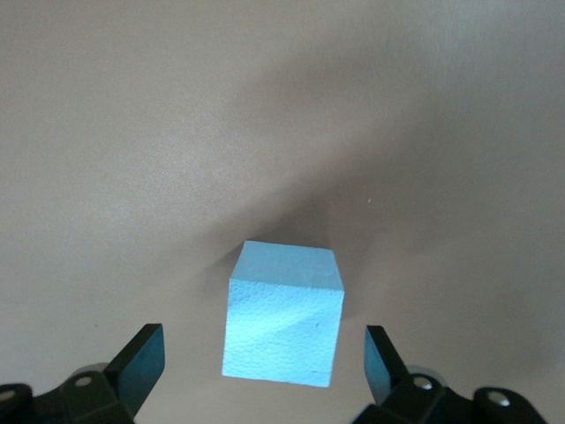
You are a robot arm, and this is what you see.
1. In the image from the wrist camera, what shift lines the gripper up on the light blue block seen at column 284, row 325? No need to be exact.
Move 1 centimeter to the right and 0 centimeters up to align with the light blue block seen at column 284, row 325.
